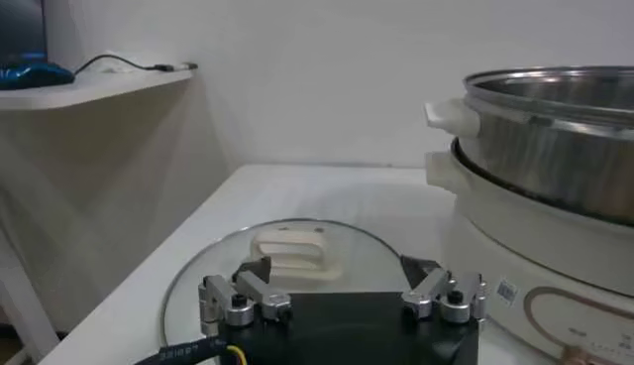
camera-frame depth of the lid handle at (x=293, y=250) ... 35.4cm.
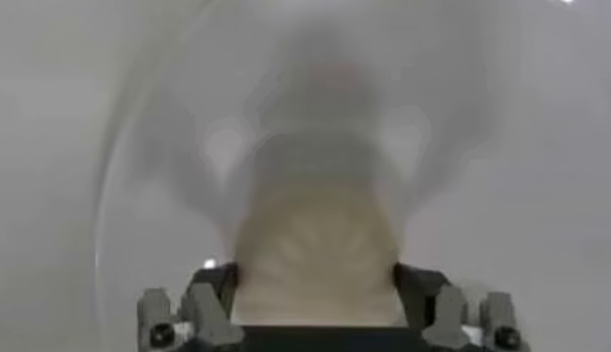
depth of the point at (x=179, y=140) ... 24.1cm.
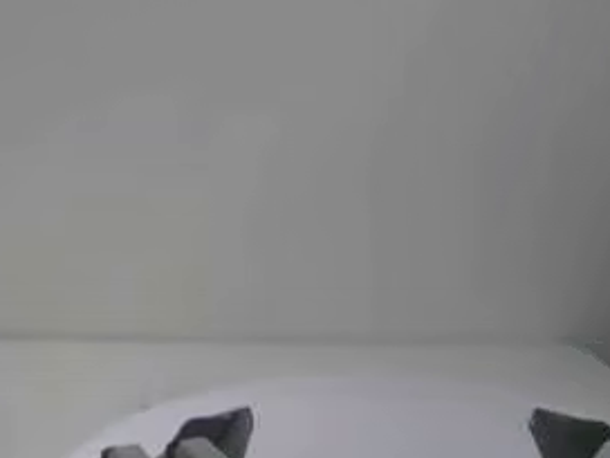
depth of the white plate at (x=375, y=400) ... 46.4cm.
